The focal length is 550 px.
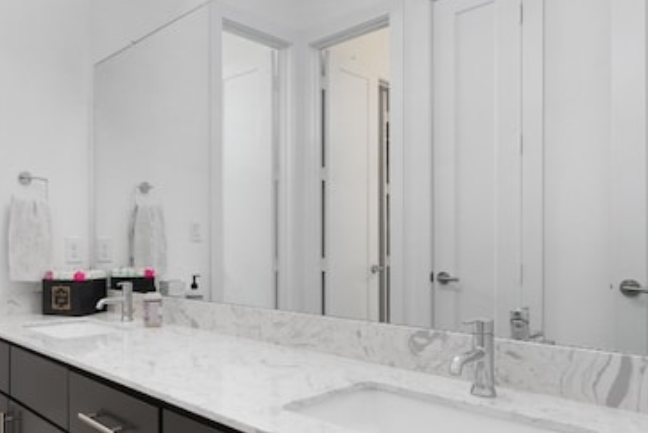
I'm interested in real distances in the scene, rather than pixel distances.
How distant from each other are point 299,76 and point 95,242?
1.26 m

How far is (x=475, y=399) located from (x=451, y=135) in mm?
565

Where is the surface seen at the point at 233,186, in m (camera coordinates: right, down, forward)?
(-0.30, -0.09, 1.76)

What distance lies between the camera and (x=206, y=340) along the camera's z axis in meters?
1.61

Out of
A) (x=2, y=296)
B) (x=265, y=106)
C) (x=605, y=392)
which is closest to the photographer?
(x=605, y=392)

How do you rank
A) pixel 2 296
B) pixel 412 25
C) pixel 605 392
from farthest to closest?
pixel 2 296 > pixel 412 25 > pixel 605 392

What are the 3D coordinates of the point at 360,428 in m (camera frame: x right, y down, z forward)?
(0.07, 0.42, 1.10)

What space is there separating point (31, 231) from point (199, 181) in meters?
0.76

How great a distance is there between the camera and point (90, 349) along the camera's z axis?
138 cm

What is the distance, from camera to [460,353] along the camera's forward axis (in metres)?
1.12

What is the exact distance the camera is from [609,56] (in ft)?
3.59

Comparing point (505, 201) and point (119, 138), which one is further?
point (119, 138)

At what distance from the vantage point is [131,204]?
7.05 ft

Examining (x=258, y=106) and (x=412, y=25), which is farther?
(x=258, y=106)

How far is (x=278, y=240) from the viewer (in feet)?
5.36

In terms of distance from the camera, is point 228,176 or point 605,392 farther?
point 228,176

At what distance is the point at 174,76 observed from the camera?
2013 mm

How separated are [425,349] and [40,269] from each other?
1.56m

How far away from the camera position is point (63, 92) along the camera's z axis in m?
2.26

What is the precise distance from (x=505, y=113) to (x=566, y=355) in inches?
19.2

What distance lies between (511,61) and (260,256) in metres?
0.85

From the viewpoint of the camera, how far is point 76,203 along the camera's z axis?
7.47 feet

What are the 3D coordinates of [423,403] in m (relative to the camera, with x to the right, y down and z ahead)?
(0.18, 0.36, 1.09)
